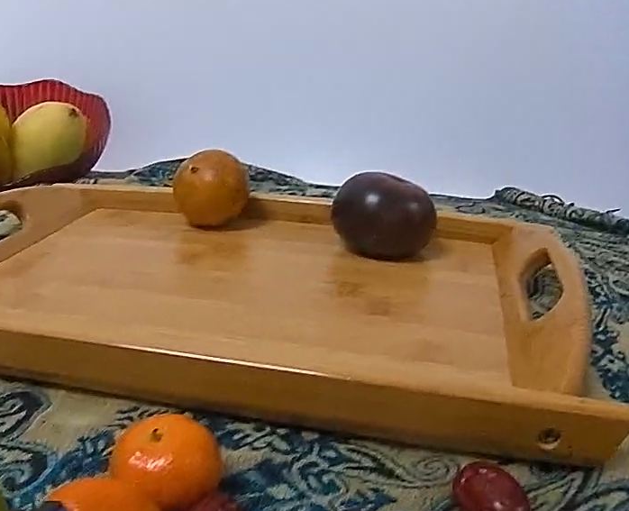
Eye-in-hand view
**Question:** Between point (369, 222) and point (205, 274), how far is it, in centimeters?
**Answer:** 10.4

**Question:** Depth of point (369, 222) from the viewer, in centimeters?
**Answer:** 40.5

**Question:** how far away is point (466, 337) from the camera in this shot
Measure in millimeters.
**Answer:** 314

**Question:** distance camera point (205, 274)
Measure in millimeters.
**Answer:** 378

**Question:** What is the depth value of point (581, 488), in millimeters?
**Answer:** 219

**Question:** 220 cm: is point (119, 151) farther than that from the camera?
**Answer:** nope

